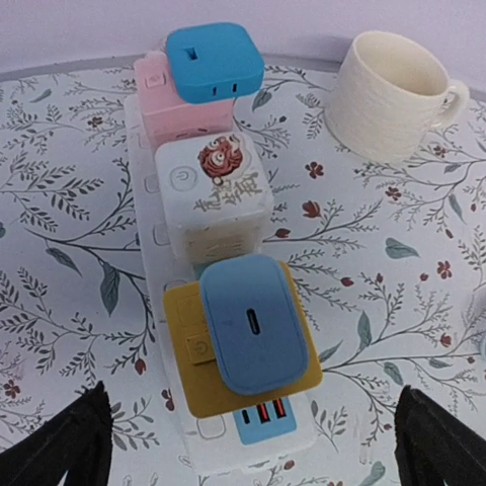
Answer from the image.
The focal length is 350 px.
[request] Tell me: which way should the gripper move sideways to avoid the pink cube at (149,86), left or right?
[reply] right
[request] For the pink cube at (149,86) to end up at the blue plug at (251,334), does it shift right or left?
[reply] right
[request] Is it at most 0.08 metres in a straight line from the gripper's fingertips to the white cube at (216,197)?
[reply] no
[request] which way sideways does the yellow cube socket at (187,380) need to go in the picture to line up with the gripper?
[reply] right
[request] Determine whether a 0.069 metres forward translation of the gripper moves the fingertips beyond the point level with the yellow cube socket at (187,380).
[reply] yes
[request] In image coordinates, must the white power strip at (236,436) move up or down to reach the blue plug at (251,334)?
[reply] up
